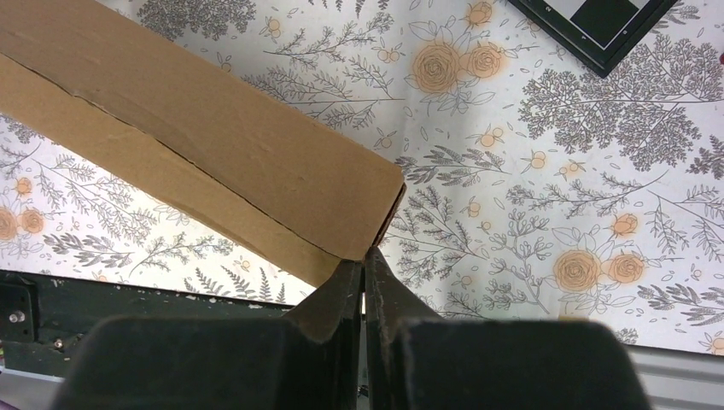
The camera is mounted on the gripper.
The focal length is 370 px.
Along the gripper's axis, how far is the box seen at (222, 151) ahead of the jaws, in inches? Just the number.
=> 1.3
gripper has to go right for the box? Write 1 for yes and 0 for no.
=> 0
